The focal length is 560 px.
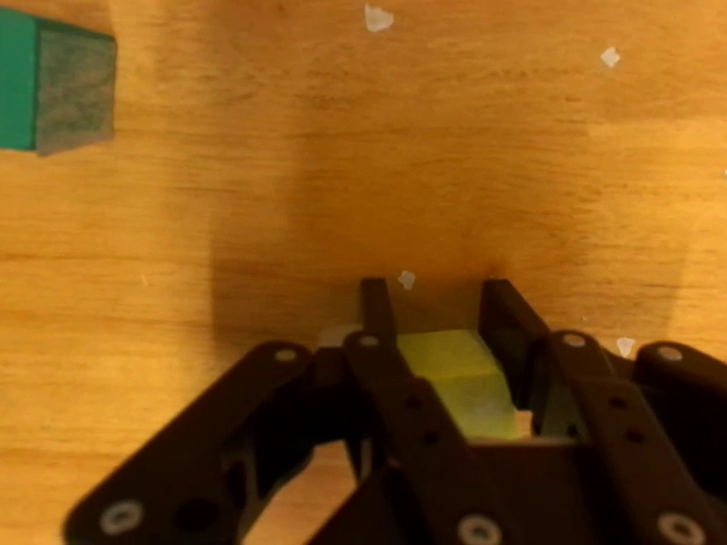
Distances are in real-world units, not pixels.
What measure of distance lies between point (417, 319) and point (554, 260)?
1.81 inches

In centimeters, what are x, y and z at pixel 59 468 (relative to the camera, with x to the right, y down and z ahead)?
(-10.6, 6.9, 19.1)

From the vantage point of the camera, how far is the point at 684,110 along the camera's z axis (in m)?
0.16

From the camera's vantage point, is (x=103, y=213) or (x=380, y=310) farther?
(x=103, y=213)

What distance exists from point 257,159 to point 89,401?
100mm

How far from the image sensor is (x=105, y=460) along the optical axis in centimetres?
19.0

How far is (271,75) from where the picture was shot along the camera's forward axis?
0.512 feet

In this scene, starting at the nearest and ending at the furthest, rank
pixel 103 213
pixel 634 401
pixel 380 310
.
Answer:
pixel 634 401, pixel 380 310, pixel 103 213

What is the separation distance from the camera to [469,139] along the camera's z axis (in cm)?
16.3

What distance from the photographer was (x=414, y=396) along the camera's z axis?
9.9cm

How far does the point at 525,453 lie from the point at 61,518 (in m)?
0.18

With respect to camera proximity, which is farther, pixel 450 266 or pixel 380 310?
pixel 450 266

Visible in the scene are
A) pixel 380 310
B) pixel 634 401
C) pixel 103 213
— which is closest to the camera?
pixel 634 401

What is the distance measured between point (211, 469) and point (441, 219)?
0.350 feet

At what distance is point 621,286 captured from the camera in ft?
0.58

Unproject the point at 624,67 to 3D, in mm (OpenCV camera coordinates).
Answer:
(73, -57, 158)

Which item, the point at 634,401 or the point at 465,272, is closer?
the point at 634,401

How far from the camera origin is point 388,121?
0.16 metres

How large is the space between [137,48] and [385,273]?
0.314 ft

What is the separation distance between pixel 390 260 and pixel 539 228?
0.05 m

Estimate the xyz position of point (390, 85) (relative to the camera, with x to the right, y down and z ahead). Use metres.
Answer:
(0.007, -0.053, 0.158)

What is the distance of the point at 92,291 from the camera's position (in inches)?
6.80

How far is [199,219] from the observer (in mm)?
167
